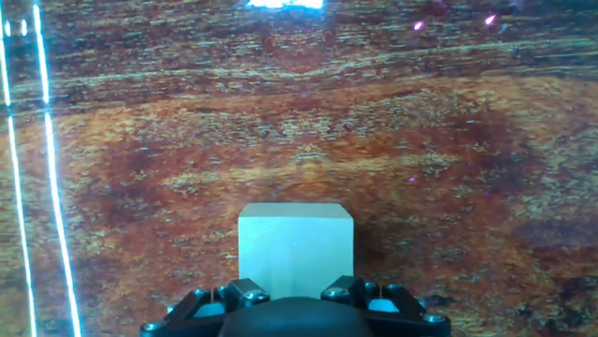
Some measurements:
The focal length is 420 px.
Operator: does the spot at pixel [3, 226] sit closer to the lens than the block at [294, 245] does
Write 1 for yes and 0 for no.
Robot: 0
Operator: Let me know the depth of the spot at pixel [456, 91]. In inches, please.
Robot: 10.6 in
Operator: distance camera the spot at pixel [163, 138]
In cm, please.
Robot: 27.1 cm
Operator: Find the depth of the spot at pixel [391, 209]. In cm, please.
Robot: 27.1 cm
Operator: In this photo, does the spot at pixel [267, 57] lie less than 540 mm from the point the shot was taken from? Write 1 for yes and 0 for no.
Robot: 1
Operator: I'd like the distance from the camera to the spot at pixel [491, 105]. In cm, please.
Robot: 26.9 cm
